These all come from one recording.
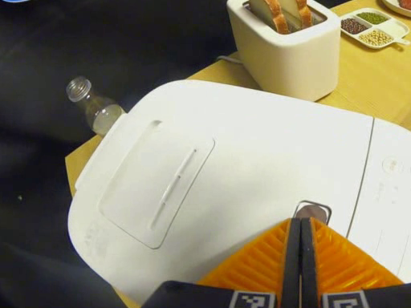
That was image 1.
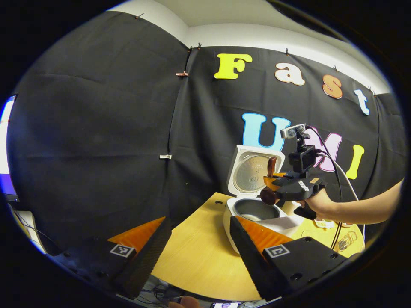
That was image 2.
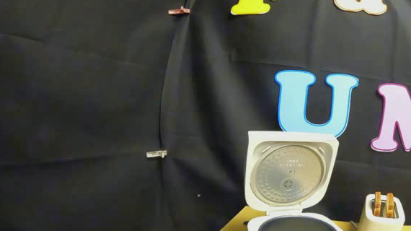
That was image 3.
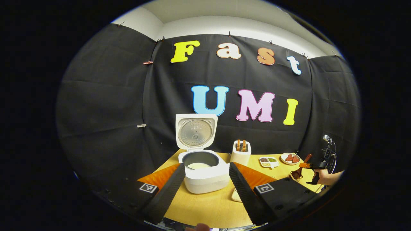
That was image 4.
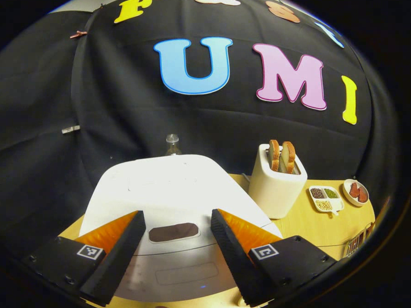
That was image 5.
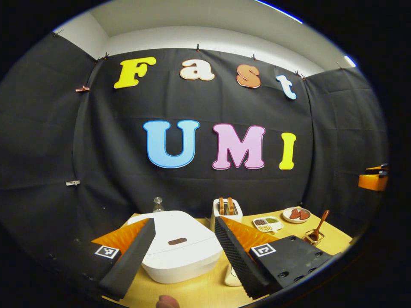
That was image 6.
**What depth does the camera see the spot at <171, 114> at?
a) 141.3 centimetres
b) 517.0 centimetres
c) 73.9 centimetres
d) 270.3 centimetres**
c) 73.9 centimetres

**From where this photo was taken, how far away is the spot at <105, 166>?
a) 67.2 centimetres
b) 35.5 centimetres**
a) 67.2 centimetres

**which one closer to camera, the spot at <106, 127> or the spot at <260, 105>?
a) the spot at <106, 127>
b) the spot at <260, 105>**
a) the spot at <106, 127>

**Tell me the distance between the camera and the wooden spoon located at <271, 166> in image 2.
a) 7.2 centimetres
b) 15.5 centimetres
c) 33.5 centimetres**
c) 33.5 centimetres

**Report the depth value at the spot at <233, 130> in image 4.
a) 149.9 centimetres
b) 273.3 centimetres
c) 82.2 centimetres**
c) 82.2 centimetres

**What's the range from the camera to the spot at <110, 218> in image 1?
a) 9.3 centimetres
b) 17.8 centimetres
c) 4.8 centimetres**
b) 17.8 centimetres

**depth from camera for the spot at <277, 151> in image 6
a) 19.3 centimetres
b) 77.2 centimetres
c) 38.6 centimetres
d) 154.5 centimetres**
b) 77.2 centimetres

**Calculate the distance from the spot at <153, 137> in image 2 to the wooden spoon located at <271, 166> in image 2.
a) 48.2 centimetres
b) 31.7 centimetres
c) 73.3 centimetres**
c) 73.3 centimetres

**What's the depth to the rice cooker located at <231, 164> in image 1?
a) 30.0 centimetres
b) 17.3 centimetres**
b) 17.3 centimetres

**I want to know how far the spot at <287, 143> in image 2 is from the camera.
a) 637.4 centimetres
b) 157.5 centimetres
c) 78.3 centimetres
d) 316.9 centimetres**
c) 78.3 centimetres

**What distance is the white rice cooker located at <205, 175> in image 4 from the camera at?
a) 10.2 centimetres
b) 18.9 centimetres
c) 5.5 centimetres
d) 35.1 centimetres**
d) 35.1 centimetres

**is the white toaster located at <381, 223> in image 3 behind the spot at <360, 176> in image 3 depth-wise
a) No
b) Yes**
a) No

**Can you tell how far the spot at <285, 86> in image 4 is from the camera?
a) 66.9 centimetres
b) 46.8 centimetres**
a) 66.9 centimetres

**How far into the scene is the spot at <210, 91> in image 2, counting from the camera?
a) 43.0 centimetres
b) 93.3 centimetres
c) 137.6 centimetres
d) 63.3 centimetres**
b) 93.3 centimetres

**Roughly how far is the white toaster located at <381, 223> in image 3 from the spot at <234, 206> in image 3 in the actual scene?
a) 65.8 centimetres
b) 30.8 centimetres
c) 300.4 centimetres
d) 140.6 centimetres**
a) 65.8 centimetres

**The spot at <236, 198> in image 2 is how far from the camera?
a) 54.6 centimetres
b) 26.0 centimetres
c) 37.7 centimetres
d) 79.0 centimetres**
a) 54.6 centimetres

